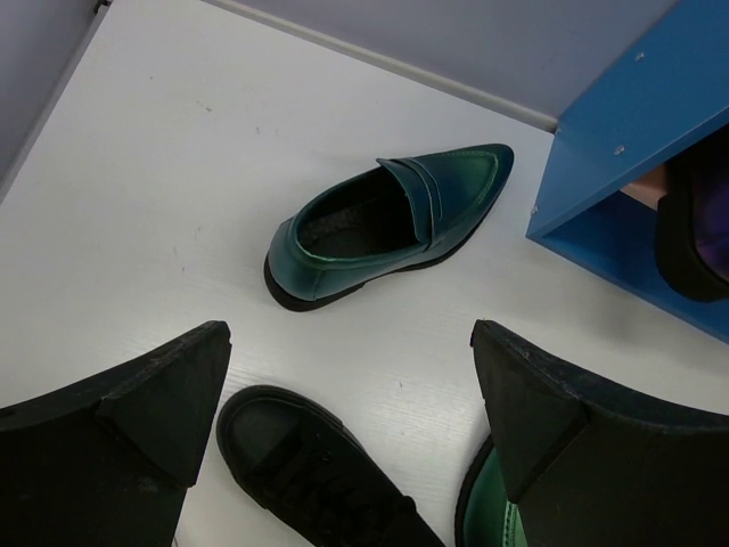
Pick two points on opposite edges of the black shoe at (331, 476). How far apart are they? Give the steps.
True span: about 8.0 cm
Opposite edges: (285, 523), (361, 447)
Span in the image = sqrt((361 - 285)^2 + (523 - 447)^2) = 107 px
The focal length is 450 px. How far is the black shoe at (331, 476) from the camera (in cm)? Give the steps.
Distance = focal length * true span / span in the image = 450 * 8.0 / 107 = 33.6 cm
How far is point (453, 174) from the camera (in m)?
0.434
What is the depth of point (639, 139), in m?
0.375
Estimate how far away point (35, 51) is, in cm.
42.8
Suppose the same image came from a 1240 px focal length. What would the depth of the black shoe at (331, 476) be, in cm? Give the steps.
Distance = focal length * true span / span in the image = 1240 * 8.0 / 107 = 92.7 cm
